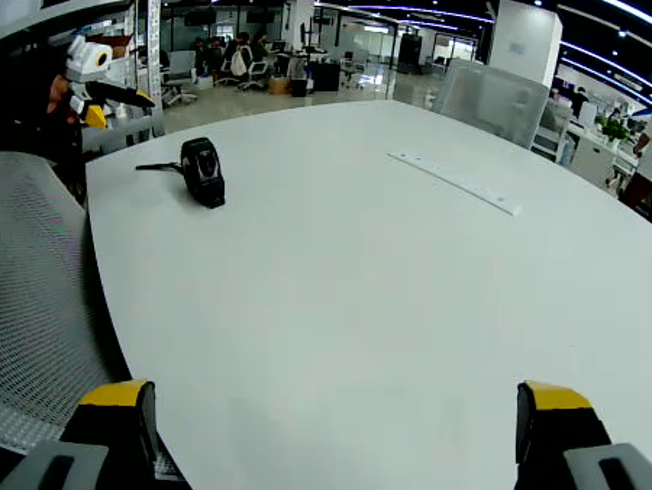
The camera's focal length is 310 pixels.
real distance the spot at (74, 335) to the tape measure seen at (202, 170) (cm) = 28
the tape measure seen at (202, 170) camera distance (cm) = 40
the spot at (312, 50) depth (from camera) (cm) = 474
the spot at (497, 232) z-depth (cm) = 44
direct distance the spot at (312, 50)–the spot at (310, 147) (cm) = 525
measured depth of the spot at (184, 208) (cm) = 42
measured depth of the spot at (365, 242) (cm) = 39
